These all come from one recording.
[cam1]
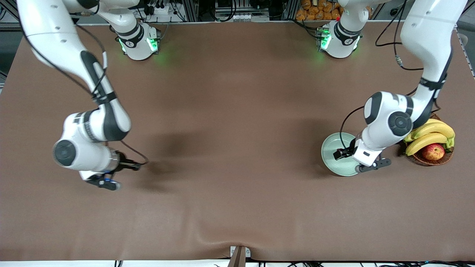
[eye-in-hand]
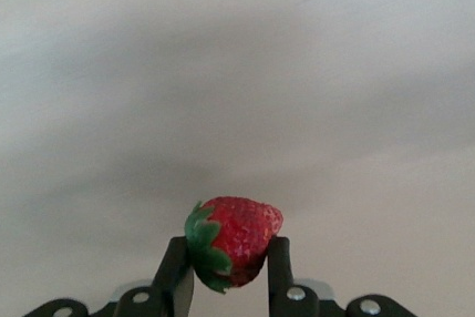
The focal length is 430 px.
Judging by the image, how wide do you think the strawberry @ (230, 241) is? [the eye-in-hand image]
Probably around 0.031 m.
